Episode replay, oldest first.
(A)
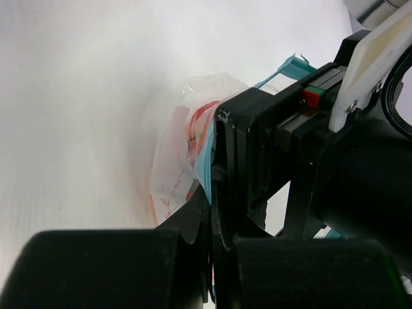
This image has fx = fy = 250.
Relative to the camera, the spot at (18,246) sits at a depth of 18.7 cm.
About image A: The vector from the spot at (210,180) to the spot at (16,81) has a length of 19.9 cm.
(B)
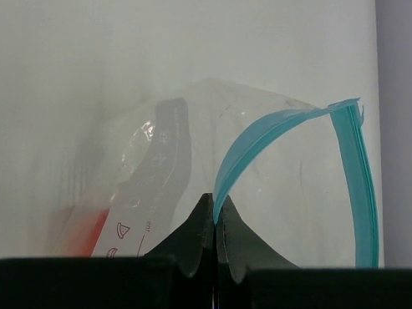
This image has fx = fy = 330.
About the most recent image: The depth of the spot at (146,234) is 25.7 cm.
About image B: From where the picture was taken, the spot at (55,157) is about 22.4 cm away.
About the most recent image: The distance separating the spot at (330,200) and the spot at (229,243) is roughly 45.5 cm.
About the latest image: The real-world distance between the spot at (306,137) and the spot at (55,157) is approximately 34.1 cm.
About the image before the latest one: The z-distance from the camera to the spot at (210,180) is 11.3 cm.
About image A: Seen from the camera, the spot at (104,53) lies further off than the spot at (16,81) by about 4.9 cm.
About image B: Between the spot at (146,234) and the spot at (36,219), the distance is 8.0 cm.
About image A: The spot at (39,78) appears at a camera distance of 21.6 cm.
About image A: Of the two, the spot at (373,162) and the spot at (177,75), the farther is the spot at (177,75).
